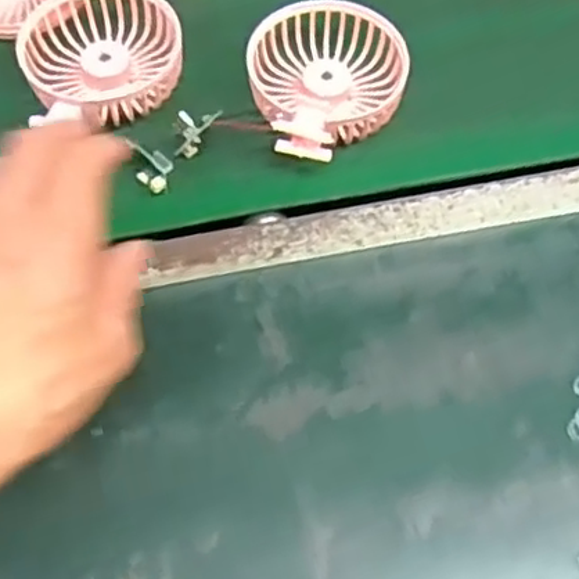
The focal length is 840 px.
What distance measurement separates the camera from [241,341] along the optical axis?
40.5cm

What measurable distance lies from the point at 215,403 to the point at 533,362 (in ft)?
0.50

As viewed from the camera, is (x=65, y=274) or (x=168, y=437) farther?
(x=168, y=437)

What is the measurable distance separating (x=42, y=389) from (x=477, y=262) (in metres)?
0.23

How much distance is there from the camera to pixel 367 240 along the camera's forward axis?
0.43 meters

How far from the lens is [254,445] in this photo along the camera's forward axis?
384 mm

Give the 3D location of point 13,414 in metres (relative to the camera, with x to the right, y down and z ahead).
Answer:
(-0.090, 0.040, 0.281)

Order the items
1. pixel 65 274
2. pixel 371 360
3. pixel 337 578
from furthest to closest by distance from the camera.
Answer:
pixel 371 360 → pixel 337 578 → pixel 65 274

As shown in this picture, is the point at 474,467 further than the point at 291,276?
No

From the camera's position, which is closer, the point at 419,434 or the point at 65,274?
the point at 65,274

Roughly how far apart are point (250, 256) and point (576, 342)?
0.546 ft

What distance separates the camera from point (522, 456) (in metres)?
0.38

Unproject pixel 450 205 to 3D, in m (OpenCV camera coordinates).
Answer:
(0.086, -0.044, 0.443)

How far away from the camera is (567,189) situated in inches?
17.72

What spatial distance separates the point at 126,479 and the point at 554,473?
0.617 ft

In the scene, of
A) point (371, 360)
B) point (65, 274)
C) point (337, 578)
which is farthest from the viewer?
point (371, 360)

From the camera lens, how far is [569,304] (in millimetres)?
416

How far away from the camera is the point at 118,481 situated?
375 mm

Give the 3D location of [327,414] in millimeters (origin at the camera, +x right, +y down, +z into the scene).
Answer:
(18, 57, 391)

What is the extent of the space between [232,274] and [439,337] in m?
0.11

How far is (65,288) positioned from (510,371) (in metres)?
0.21

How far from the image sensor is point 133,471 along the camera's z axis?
14.85 inches

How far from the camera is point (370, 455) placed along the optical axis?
0.38 m
